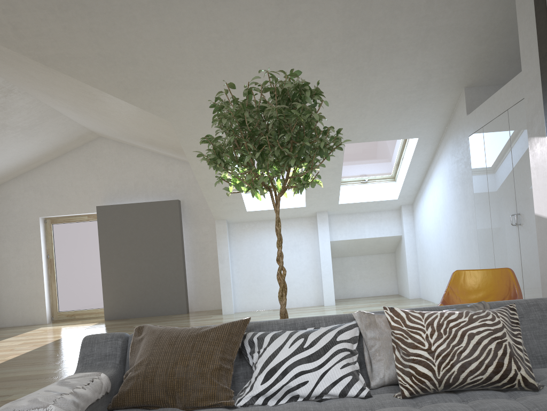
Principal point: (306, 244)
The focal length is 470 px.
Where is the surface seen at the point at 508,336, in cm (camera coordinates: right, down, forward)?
(80, 36, 186)

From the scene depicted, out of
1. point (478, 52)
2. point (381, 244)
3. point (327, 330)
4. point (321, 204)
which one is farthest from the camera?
point (381, 244)

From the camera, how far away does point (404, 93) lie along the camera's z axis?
582 cm

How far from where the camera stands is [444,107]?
615 cm

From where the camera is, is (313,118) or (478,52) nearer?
(313,118)

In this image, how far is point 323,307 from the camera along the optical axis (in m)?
8.37

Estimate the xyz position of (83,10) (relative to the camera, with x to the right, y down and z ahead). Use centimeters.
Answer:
(-206, -216, 438)

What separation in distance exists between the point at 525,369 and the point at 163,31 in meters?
4.47

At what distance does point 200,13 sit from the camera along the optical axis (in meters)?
4.52

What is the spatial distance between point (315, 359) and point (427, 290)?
6611 mm

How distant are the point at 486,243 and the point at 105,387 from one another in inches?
184

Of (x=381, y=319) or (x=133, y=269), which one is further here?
(x=133, y=269)

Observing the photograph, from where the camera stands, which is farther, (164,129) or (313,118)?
(164,129)

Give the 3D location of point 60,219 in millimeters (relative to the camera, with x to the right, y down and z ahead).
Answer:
(-5075, -519, 9772)

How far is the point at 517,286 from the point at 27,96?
719cm

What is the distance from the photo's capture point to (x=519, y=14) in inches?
159

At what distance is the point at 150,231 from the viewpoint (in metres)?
9.30

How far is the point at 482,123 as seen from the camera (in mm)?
5372

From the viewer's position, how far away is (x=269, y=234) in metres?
8.80

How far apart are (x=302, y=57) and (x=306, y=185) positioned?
3020 mm

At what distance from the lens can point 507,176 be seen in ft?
15.9

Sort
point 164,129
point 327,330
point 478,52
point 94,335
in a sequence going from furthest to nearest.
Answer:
point 164,129, point 478,52, point 94,335, point 327,330

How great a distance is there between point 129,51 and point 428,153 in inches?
171
